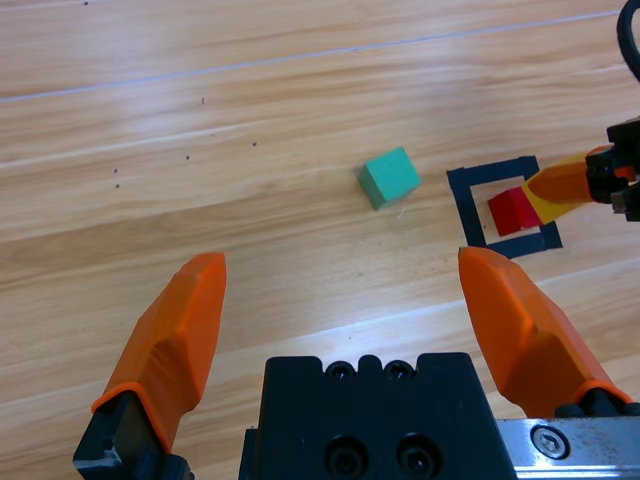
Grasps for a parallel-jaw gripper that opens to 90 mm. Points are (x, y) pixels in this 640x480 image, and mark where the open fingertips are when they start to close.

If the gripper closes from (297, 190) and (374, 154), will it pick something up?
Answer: No

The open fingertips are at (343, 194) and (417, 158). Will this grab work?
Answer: Yes

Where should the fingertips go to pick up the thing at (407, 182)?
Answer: [[366, 158], [393, 216]]

